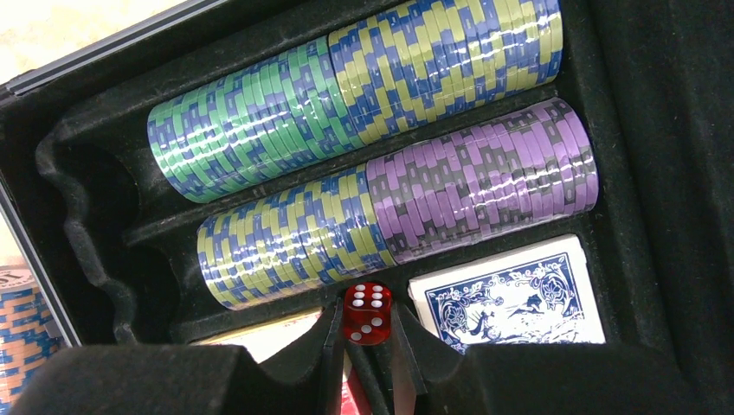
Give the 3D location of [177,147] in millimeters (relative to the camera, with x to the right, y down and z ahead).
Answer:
(-65, -22, 125)

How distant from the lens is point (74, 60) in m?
0.119

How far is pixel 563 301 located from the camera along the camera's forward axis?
14.1 centimetres

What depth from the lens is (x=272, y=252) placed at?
0.422ft

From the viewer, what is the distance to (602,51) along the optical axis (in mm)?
107

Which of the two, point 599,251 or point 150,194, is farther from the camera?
point 150,194

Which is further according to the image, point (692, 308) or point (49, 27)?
point (49, 27)

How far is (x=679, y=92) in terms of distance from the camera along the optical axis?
0.092 meters

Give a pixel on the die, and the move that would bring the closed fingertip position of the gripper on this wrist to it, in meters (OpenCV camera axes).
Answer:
(367,313), offset (0.000, -0.001, -0.016)

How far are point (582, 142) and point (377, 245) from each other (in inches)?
2.74

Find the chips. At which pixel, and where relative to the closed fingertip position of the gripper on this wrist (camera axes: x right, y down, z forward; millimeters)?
(381, 86), offset (5, -74, -32)

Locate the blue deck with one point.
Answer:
(506, 303)

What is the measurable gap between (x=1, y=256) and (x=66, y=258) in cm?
9.8

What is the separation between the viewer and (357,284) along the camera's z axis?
150 millimetres

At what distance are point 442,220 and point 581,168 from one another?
0.143 feet

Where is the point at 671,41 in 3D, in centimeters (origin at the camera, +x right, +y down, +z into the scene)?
(7.3, -4.2, 9.1)

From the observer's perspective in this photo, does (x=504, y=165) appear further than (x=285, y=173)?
No

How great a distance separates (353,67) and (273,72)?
0.027 m

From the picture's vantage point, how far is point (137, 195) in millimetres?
166

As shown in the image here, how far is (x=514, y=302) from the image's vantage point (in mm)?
143
